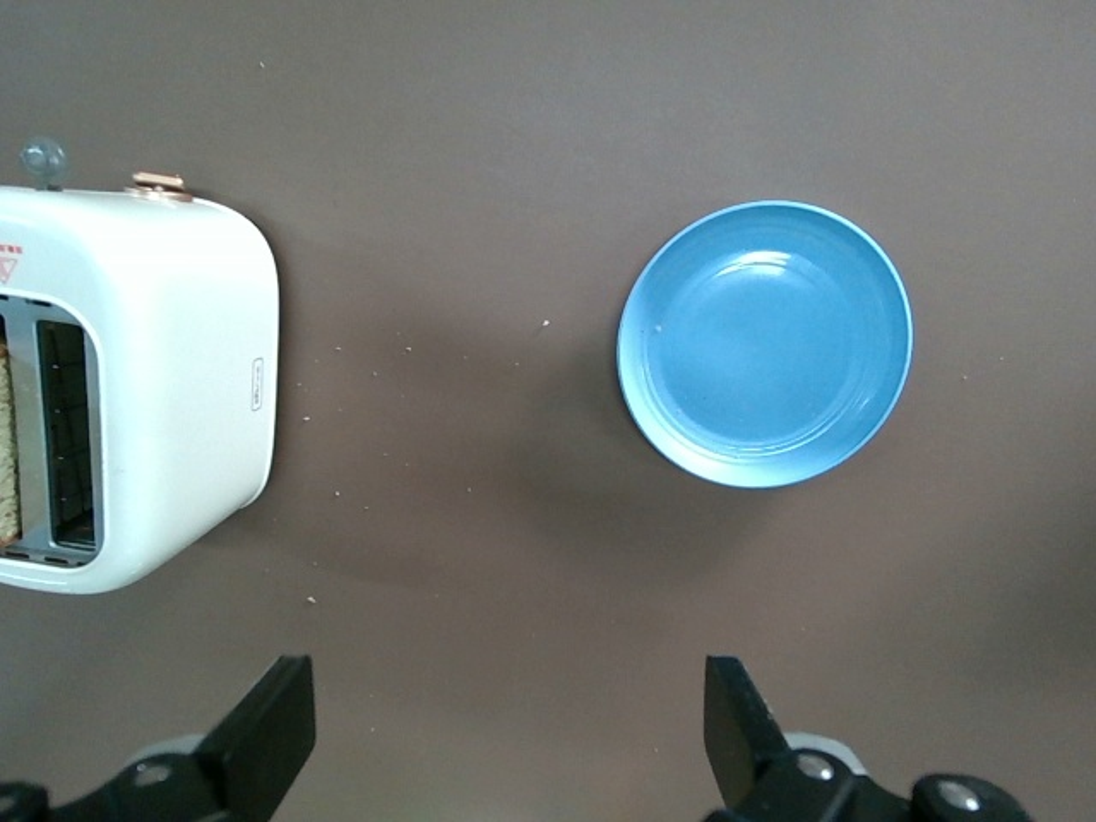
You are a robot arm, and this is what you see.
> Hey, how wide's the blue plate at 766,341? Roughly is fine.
20 centimeters
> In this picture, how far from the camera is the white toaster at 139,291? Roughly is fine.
34 centimeters
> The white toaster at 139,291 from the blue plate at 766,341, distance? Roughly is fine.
39 centimeters
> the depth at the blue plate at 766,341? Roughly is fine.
47 centimeters
